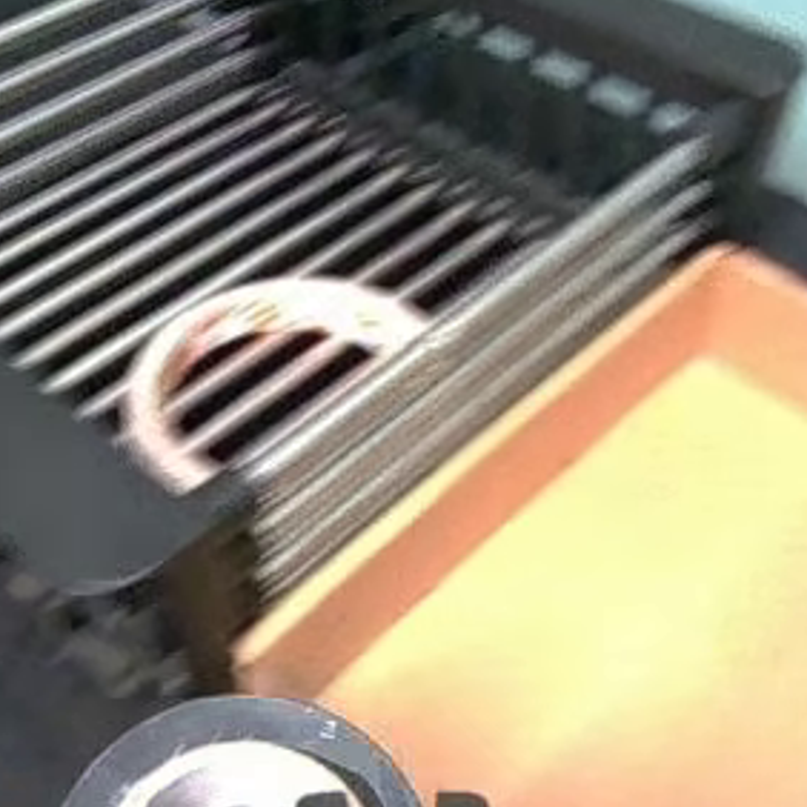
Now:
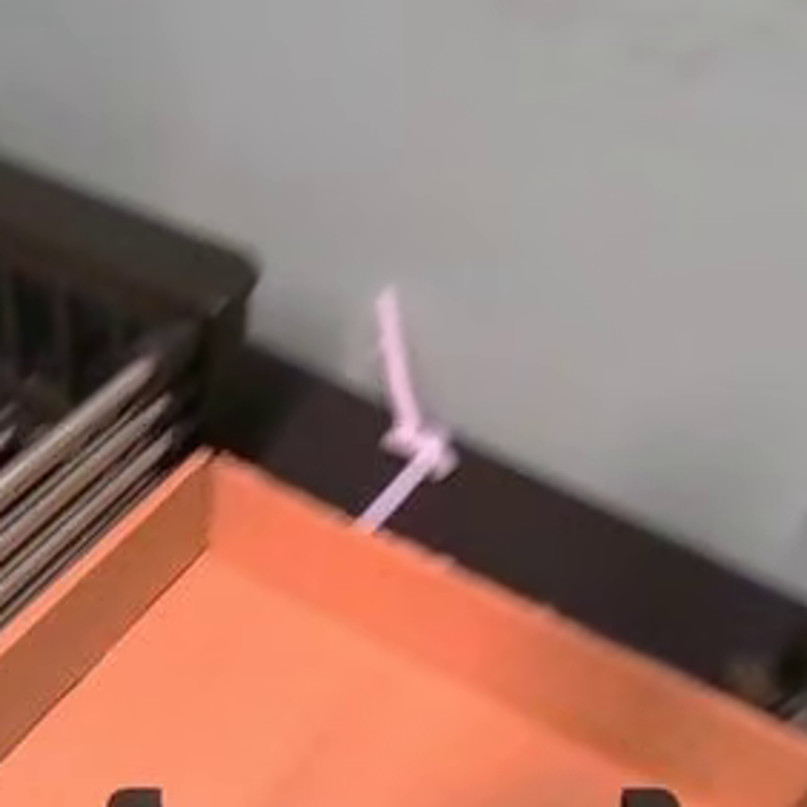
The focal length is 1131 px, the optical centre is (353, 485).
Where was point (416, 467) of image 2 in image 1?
out of view
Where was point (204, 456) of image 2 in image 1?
[720, 252]
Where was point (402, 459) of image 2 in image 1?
out of view
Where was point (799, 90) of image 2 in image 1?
out of view
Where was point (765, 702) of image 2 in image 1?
out of view
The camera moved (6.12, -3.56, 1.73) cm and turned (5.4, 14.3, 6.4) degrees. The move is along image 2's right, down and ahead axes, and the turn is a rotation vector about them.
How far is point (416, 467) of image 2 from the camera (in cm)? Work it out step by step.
Same point in image 1: out of view, so can't triangulate
Depth by eye ≈ 38.7 cm
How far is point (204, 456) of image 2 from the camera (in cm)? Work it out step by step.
Same point in image 1: (720, 252)
Lens distortion: small
Corrected for the turn = (720, 252) rotated by (-5.4, -14.3, -6.4) degrees = (402, 348)
Parallax in x = 402 − 204 = 198 px
Pixels from centre = 402 − 353 = 49 px
Depth = (focal length × move right − pixels from centre × move ahead) ÷ parallax = (1131 × 6.12 − 49 × 1.73) ÷ 198 = (6921.72 − 84.77) ÷ 198 = 6836.95 ÷ 198 = 34.5 cm
